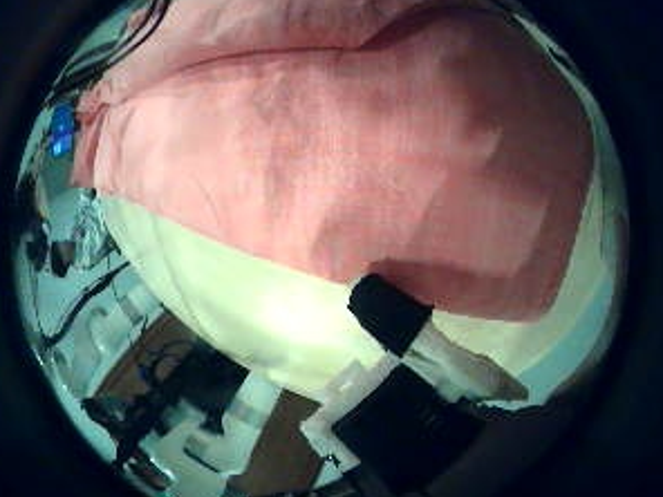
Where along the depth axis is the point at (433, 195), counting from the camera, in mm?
I'd say 56 mm.

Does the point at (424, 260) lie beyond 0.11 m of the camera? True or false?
False.

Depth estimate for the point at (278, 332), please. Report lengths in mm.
Around 157 mm.

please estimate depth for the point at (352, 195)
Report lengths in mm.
Close to 64 mm.

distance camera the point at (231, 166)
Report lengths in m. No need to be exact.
Its depth is about 0.07 m.

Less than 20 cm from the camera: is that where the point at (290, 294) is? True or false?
True.

